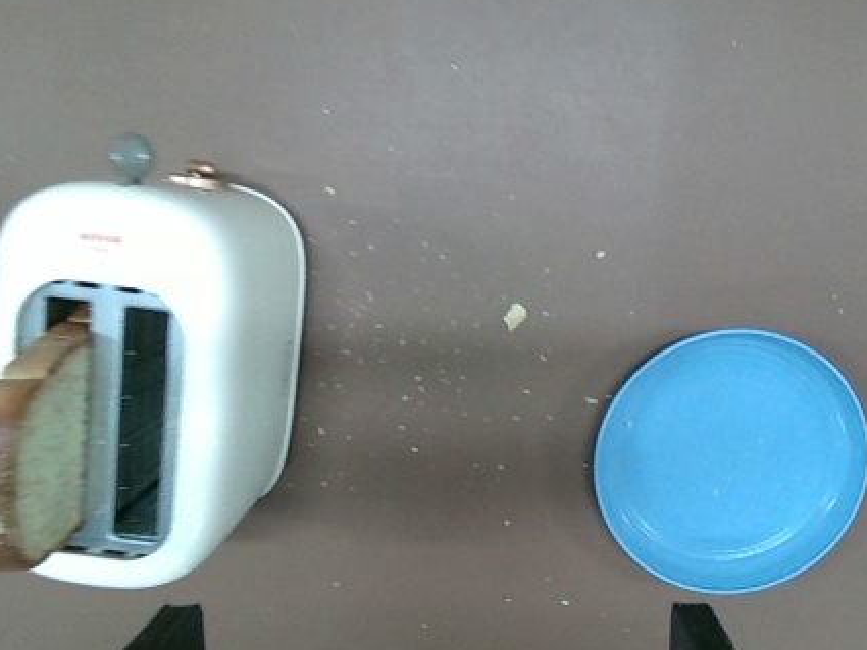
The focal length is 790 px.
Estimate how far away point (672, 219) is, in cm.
55.9
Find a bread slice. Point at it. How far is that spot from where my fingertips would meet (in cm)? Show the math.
Where the fingertips would meet: at (441, 620), depth ≈ 16.4 cm
Bread slice: at (27, 435), depth ≈ 35.9 cm
Forward = object depth − fingertip depth = 35.9 − 16.4 = 19.5 cm
Right of the fingertips ≈ -20.1 cm
Down from the fingertips ≈ -1.1 cm
Straight-line distance = √(forward² + right² + down²) = √(19.5² + (-20.1)² + (-1.1)²) = 28.0 cm
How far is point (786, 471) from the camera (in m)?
0.582
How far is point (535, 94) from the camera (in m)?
0.546
